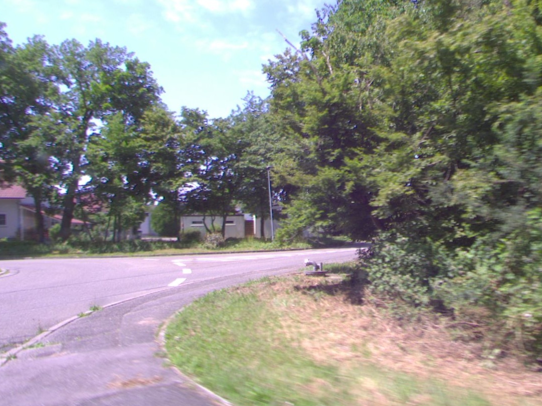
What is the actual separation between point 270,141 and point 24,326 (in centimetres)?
2601

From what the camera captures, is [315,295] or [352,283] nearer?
[315,295]

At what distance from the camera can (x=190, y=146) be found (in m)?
33.9

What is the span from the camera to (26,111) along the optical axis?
33.2 m

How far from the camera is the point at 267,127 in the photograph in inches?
1369

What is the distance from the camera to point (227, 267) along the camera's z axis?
18.2 m

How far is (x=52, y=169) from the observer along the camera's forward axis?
33.8m

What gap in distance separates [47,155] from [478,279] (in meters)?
31.3

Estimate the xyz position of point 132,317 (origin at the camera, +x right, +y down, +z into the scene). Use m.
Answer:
(-2.09, 1.70, 7.83)

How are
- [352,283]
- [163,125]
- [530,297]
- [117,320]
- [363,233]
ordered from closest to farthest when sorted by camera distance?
[530,297] → [117,320] → [352,283] → [363,233] → [163,125]

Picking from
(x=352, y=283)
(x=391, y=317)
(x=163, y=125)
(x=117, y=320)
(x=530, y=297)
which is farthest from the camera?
(x=163, y=125)

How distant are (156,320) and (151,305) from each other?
164 cm

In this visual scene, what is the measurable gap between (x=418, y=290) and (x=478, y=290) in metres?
1.11

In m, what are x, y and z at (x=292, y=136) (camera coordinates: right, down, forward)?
(0.51, -1.46, 11.32)

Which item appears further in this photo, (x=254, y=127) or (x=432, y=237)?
(x=254, y=127)

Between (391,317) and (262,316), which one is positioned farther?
(391,317)

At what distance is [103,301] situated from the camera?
1054 cm

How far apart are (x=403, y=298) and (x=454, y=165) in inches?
121

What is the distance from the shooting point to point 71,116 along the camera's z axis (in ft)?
111

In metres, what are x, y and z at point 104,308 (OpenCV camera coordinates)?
(-2.87, 1.79, 9.06)

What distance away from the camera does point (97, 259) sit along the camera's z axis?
74.8 ft

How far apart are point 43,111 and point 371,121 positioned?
25.7 meters

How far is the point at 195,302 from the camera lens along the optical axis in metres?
8.82
